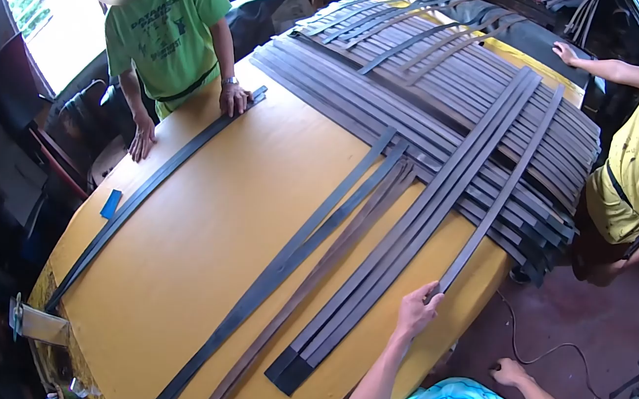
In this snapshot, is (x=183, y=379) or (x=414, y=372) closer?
(x=414, y=372)

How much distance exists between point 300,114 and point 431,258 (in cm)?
57.9

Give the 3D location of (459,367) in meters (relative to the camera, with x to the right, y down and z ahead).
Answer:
(0.568, 0.750, 1.066)

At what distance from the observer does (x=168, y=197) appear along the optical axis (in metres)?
0.875

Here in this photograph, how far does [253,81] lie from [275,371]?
942 millimetres

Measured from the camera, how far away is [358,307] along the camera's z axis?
2.089 ft

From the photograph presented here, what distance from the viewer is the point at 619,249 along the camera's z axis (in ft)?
1.878

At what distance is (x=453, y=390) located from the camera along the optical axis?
18.91 inches

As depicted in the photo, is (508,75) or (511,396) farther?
(508,75)

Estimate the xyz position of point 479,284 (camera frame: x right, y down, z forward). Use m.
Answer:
(0.357, 0.201, 0.599)

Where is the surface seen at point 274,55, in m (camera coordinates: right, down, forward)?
(-0.196, -0.541, 1.059)

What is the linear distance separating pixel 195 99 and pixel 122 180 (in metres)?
0.406

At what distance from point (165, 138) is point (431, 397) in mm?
1125

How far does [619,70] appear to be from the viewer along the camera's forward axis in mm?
543

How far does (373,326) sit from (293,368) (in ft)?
0.683

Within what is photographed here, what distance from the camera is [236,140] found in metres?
0.920

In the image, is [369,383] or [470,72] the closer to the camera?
[369,383]

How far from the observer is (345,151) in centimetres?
83.4

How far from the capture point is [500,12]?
100.8 cm

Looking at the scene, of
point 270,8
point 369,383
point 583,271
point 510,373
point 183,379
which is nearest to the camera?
point 369,383

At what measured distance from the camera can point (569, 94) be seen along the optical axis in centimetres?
79.3

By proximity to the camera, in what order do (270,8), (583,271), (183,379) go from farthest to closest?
(270,8)
(583,271)
(183,379)

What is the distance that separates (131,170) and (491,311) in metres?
1.650
